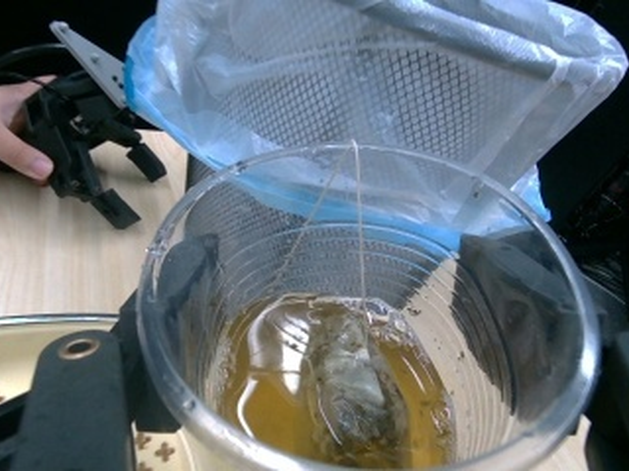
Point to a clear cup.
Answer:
(366,324)

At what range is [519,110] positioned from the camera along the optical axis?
0.563 feet

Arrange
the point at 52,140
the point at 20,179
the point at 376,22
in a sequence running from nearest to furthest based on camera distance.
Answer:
1. the point at 376,22
2. the point at 52,140
3. the point at 20,179

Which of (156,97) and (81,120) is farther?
(81,120)

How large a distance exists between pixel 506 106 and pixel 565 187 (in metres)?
1.616

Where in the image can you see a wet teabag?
(346,377)

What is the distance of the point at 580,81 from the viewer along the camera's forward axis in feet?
0.562

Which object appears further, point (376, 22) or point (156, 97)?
point (156, 97)

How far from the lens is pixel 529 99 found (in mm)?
168

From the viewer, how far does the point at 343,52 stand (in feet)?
0.533

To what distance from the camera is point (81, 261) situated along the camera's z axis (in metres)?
0.345

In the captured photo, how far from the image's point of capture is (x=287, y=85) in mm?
182

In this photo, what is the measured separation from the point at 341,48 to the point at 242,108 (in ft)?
0.198

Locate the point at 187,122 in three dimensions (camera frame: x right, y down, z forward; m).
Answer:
(-0.065, -0.058, 0.215)

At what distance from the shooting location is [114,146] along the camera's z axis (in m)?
0.471

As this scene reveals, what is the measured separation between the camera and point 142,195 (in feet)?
1.404

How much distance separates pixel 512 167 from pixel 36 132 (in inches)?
13.63

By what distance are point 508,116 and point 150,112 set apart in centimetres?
17.1

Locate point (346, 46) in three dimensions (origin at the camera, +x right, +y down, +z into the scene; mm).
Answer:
(12, -71, 160)
